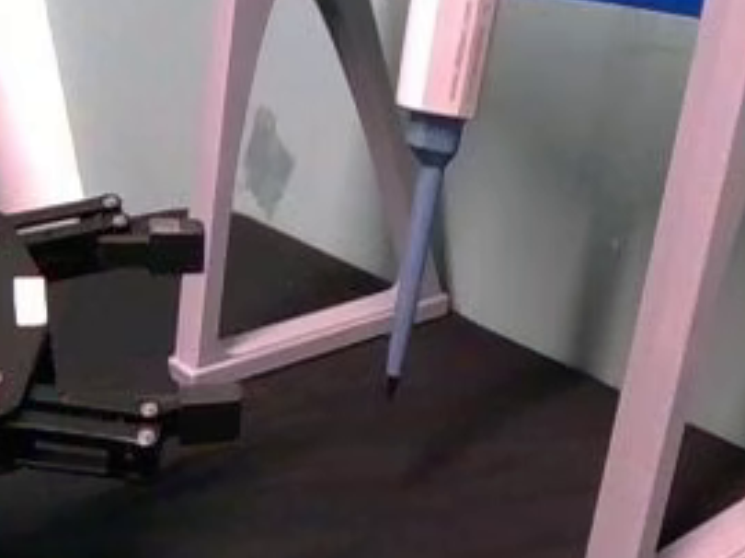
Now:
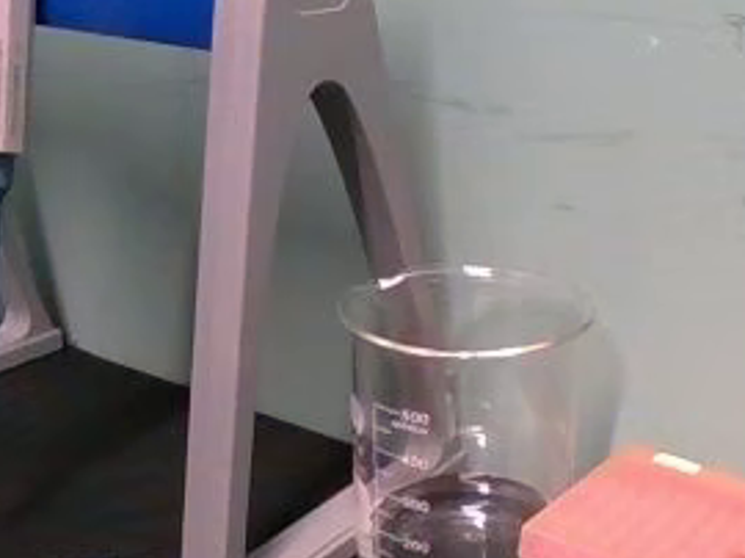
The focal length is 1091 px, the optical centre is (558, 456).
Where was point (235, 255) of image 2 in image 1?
[696, 243]
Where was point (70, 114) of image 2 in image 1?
[489, 80]
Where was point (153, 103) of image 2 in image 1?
[576, 72]
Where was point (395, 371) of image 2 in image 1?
out of view
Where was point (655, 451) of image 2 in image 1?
out of view
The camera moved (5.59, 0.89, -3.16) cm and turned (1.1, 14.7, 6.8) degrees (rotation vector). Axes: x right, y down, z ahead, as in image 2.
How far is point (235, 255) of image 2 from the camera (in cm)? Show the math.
Same point in image 1: (696, 243)
Lens distortion: small
Corrected for the turn = (696, 243) rotated by (-1.1, -14.7, -6.8) degrees = (390, 266)
Disparity in x = 390 - 235 = 155 px
Pixels from centre = 390 - 558 = -168 px
Depth = (focal length × move right - pixels from centre × move ahead) / disparity = (1091 × 5.59 - (-168) × (-3.16)) / 155 = (6098.69 - 530.88) / 155 = 5567.81 / 155 = 35.9 cm
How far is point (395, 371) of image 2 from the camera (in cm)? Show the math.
Same point in image 1: out of view, so can't triangulate
Estimated depth ≈ 37.1 cm
